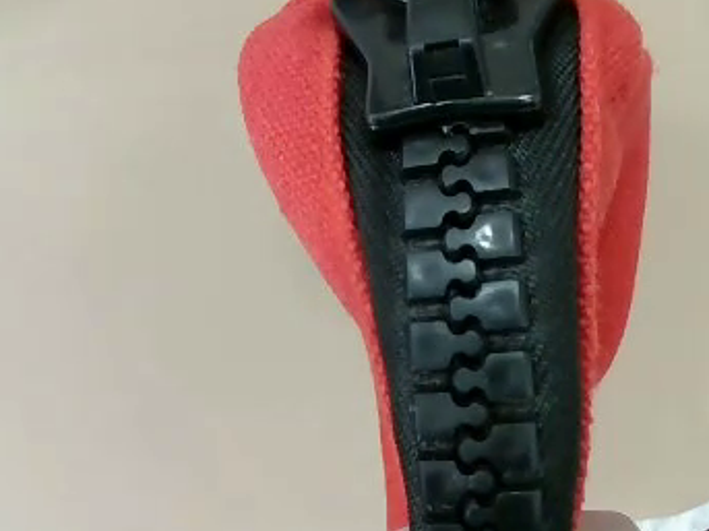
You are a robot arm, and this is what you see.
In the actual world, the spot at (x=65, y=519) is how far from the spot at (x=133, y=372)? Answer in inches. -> Around 5.6in, point to point.
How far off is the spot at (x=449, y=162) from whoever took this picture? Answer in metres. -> The camera is 0.080m from the spot at (x=449, y=162).
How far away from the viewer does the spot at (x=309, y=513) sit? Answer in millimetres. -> I'd estimate 428mm.
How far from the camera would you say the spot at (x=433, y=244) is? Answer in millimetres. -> 78mm, roughly.
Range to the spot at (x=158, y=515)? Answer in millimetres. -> The spot at (x=158, y=515) sits about 443mm away.
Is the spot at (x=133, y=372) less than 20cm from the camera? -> No.
